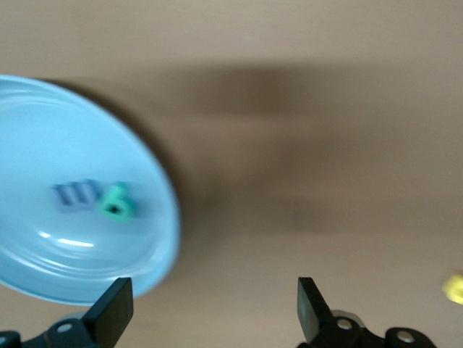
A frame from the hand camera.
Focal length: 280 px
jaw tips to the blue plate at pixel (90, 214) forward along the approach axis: 7 centimeters
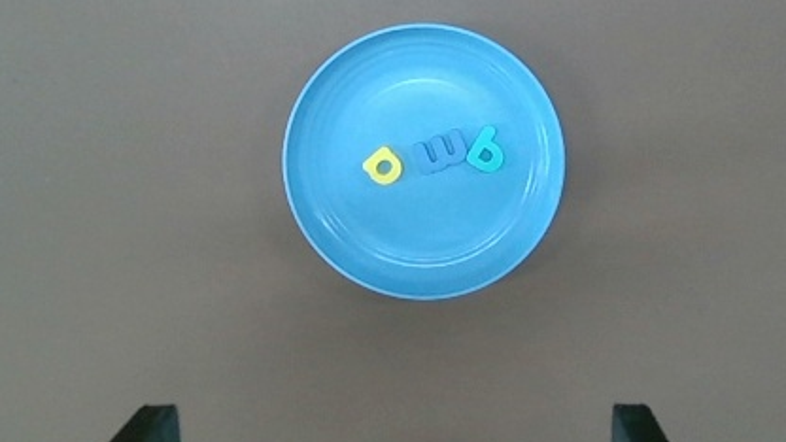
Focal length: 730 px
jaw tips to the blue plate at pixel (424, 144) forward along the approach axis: 37 centimeters
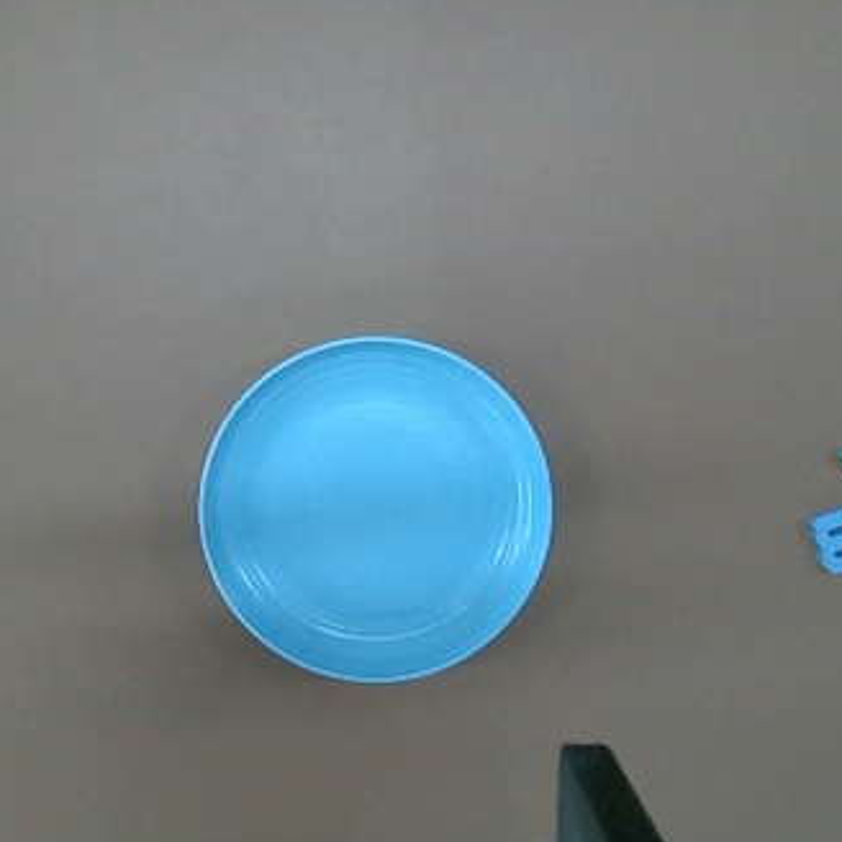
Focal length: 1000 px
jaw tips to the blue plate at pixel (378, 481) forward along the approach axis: 41 centimeters
